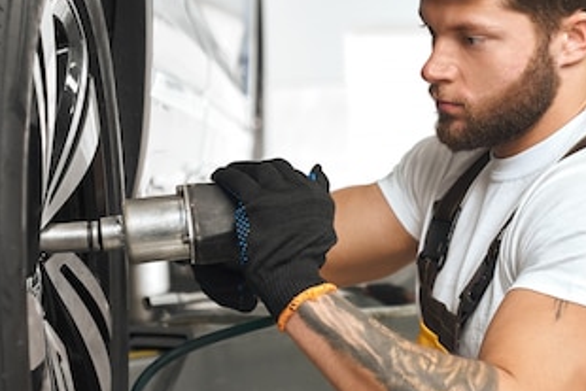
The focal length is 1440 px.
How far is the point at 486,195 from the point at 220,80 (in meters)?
0.93

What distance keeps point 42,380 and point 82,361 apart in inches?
8.8

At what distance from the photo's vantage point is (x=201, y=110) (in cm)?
225

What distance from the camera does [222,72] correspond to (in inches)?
98.9

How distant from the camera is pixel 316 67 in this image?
5.45 meters

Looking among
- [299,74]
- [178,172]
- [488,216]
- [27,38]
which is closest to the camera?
[27,38]

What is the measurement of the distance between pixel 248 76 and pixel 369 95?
7.55 feet

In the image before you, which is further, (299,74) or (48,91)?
(299,74)

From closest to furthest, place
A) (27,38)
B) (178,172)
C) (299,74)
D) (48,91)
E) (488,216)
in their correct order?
1. (27,38)
2. (48,91)
3. (488,216)
4. (178,172)
5. (299,74)

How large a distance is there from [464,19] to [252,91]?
71.3 inches

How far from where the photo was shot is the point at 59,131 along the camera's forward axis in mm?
1434

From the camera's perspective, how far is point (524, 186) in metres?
1.60

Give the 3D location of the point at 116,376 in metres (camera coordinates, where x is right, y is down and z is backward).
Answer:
(-0.21, 0.21, -1.67)

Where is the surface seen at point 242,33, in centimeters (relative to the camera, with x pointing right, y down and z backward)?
(-10, -32, -285)

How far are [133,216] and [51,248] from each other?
0.31 feet

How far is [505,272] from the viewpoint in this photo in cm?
153

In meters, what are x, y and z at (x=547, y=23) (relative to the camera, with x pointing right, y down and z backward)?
(0.27, -0.18, -1.54)

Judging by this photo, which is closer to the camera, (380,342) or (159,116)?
(380,342)

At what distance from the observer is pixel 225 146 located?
8.71 ft

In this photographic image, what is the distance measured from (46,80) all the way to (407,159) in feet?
2.31

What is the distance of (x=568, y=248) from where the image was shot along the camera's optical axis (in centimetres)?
141

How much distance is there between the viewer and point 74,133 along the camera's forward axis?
1468 mm

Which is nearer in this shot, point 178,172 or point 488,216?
point 488,216
